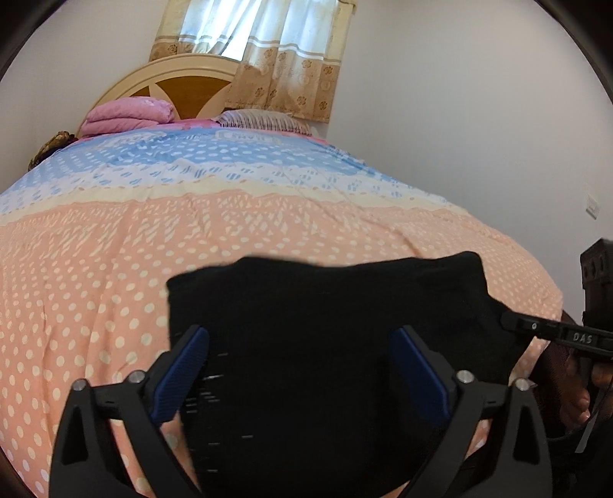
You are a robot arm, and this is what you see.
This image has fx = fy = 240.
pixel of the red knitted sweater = no red knitted sweater in view
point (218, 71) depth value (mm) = 1193
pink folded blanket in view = Y
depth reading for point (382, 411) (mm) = 103
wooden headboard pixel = (184, 81)
